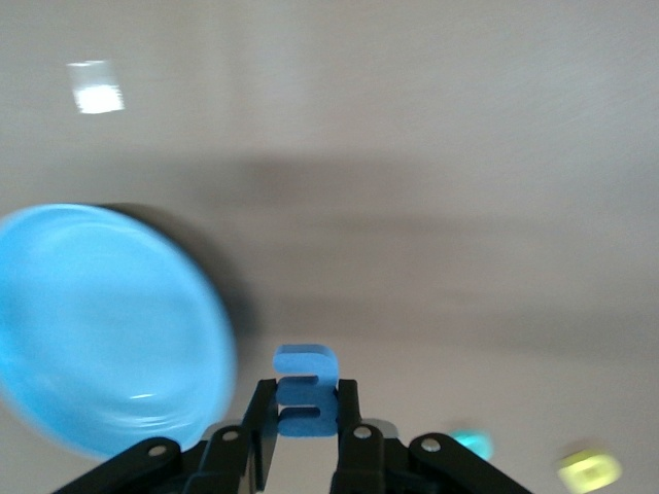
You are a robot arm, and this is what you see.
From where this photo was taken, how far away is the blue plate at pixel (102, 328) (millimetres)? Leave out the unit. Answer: 296
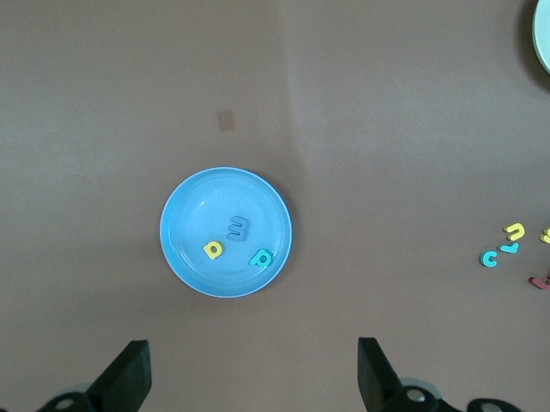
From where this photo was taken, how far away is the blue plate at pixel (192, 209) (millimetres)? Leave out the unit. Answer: 539
